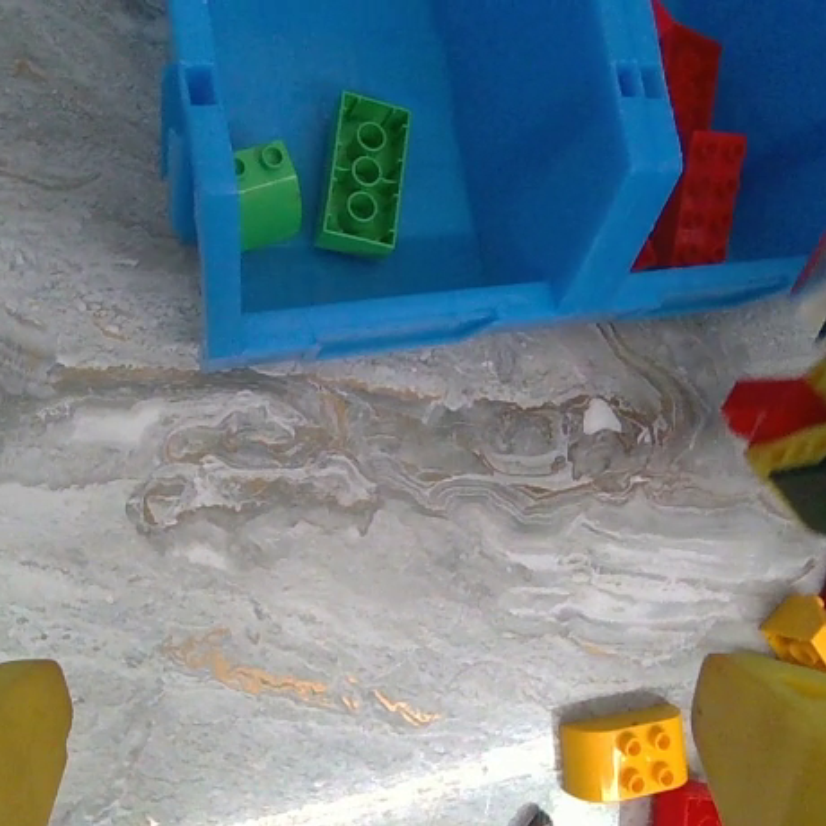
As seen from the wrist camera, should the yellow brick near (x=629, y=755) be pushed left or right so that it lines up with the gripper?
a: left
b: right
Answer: a
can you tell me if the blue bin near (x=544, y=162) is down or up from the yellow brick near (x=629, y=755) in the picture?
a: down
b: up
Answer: b
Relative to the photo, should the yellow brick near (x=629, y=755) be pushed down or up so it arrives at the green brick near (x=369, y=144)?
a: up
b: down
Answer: a
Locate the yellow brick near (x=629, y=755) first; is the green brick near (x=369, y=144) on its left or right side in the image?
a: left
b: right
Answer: a
